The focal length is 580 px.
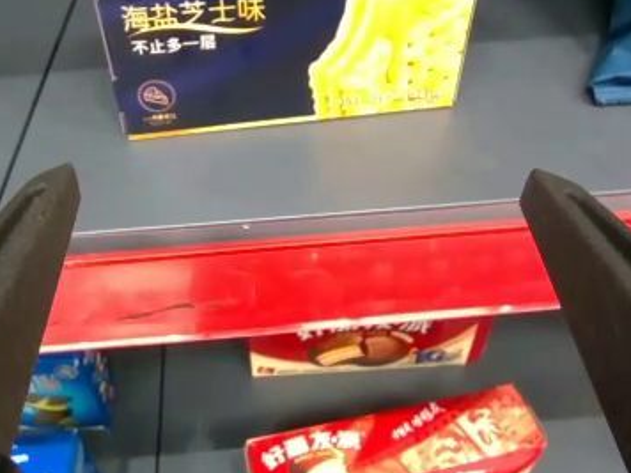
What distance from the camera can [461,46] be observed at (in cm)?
28.0

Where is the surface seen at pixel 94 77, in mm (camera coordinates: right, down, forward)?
(-123, -89, 310)

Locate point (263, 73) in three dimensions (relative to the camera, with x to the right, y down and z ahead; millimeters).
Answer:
(-25, -77, 269)

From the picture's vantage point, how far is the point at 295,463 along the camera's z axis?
1.600 feet

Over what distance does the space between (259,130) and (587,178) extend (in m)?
0.150

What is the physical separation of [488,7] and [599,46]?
7.5 cm

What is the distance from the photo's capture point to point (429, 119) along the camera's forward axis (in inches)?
11.51

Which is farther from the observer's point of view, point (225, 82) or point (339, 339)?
point (339, 339)

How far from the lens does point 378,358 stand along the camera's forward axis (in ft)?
2.139

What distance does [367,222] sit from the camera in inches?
9.64

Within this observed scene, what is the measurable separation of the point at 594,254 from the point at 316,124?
7.82 inches

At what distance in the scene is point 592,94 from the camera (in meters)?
0.303

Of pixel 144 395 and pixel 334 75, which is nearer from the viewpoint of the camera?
pixel 334 75

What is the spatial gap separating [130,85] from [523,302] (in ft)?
0.662

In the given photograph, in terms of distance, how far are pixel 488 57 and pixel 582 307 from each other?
26.0 cm

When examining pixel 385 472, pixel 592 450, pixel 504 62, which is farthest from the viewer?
pixel 592 450

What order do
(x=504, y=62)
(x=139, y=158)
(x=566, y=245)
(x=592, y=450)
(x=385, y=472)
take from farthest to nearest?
(x=592, y=450)
(x=385, y=472)
(x=504, y=62)
(x=139, y=158)
(x=566, y=245)

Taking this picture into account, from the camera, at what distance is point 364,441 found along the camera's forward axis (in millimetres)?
503

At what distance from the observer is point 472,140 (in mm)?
281

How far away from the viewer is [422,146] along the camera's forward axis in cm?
27.7

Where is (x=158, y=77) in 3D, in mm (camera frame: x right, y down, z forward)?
(-73, -74, 259)

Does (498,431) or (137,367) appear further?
(137,367)

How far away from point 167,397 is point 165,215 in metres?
0.435
